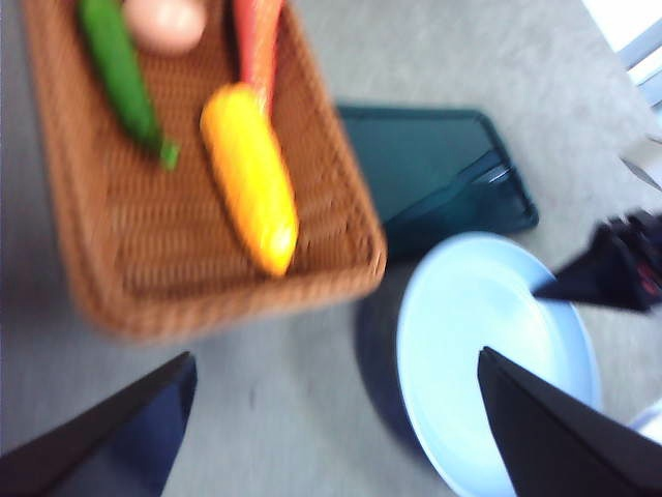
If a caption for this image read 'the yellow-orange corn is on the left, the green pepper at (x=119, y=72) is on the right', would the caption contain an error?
Yes.
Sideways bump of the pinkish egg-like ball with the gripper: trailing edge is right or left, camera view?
Right.
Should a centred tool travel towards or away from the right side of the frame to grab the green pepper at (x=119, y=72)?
Away from.
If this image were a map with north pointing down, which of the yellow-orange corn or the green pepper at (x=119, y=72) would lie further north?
The yellow-orange corn.
